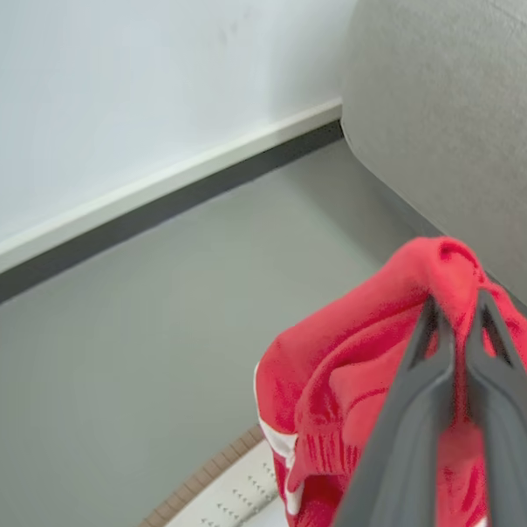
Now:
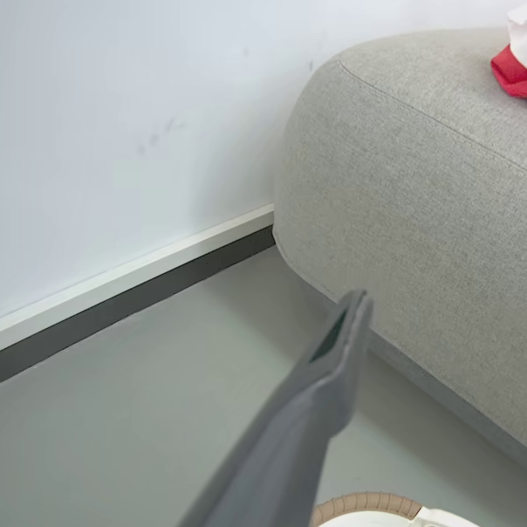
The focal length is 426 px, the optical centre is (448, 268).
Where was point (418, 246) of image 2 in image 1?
[469, 138]
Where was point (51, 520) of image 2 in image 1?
[169, 349]
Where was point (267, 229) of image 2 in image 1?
[339, 118]
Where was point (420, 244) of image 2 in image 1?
[472, 136]
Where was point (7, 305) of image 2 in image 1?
[124, 178]
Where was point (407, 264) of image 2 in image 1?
[458, 156]
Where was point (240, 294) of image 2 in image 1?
[313, 181]
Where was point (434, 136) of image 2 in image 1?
[492, 24]
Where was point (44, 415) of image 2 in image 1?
[160, 271]
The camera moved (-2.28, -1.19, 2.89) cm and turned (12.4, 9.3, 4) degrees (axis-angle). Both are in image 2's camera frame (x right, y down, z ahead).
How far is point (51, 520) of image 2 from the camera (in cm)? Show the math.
In image 1: (169, 349)
Lens distortion: too large to triangulate
Depth by eye ≈ 32.4 cm
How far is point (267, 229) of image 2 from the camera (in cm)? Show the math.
In image 1: (339, 118)
Lens distortion: small
Corrected for the turn = (339, 118) rotated by (-12.4, -9.3, -4) degrees = (262, 221)
Shift in y = 221 − 229 = -8 px, too small to triangulate
Depth by eye ≈ 59.6 cm
